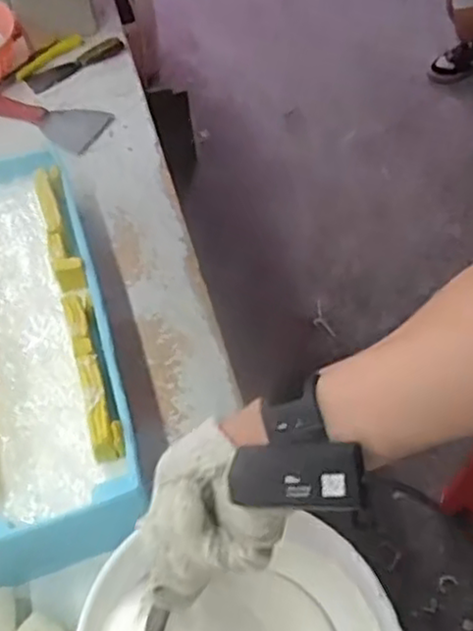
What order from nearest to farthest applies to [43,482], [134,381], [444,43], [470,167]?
1. [43,482]
2. [134,381]
3. [470,167]
4. [444,43]

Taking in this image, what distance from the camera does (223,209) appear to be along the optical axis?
6.112 feet

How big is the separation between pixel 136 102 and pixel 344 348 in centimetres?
88.5

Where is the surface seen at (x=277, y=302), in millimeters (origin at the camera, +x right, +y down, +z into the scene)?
(105, -34, 1795)

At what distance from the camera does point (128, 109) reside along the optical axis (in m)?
1.046

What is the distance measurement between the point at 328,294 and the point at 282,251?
0.167 metres

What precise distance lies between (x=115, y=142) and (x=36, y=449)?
52.6 centimetres

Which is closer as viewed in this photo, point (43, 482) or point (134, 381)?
point (43, 482)

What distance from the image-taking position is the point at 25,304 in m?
0.753

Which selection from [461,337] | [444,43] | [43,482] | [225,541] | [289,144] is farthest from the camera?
[444,43]

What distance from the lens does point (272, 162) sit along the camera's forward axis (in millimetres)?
2084

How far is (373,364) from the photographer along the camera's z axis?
0.391 metres

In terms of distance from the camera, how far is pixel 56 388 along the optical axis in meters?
0.684

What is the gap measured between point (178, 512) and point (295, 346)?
1.277 m

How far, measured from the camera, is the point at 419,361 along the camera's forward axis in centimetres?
37.8

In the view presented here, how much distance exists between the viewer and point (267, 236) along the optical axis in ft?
6.082

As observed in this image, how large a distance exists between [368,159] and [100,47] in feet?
3.959

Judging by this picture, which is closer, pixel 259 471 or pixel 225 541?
pixel 259 471

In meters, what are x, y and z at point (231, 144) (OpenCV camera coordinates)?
(-0.017, -0.532, 2.125)

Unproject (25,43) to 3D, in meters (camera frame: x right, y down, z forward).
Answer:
(-0.376, -0.482, 1.188)

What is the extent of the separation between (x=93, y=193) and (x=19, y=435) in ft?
1.316

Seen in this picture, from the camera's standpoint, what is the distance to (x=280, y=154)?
213.4 cm
